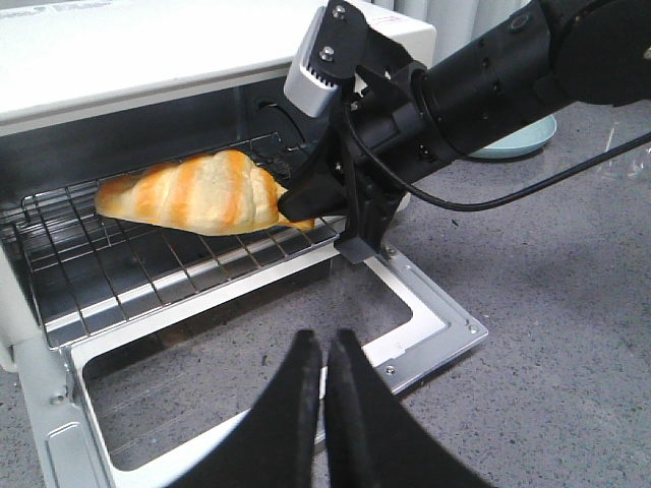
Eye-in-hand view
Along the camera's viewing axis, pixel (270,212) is 13.6 inches out.
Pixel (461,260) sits 18.5 inches from the camera.
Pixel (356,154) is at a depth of 11.3 inches.
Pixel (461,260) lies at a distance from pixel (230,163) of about 9.5 inches.
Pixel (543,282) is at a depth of 17.7 inches.
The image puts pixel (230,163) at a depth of 13.8 inches.
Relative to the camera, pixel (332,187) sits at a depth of 12.5 inches.
